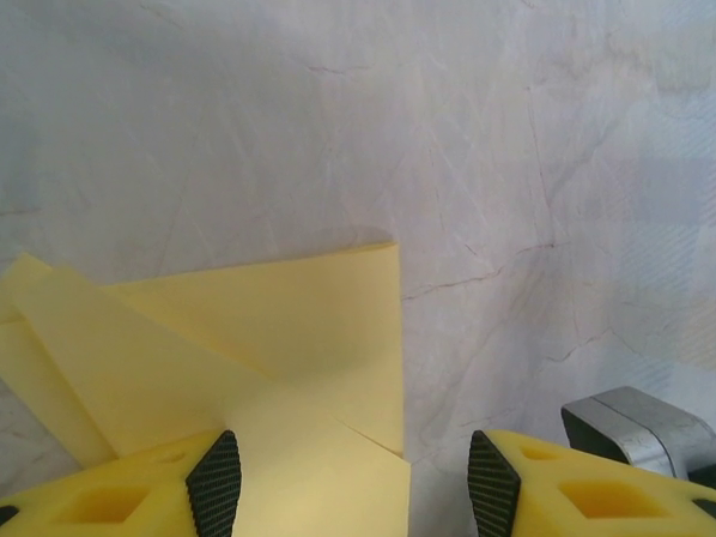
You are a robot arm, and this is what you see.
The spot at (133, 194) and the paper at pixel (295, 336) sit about four centimetres from each other.
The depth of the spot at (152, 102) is eight centimetres.
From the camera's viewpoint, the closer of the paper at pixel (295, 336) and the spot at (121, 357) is the spot at (121, 357).
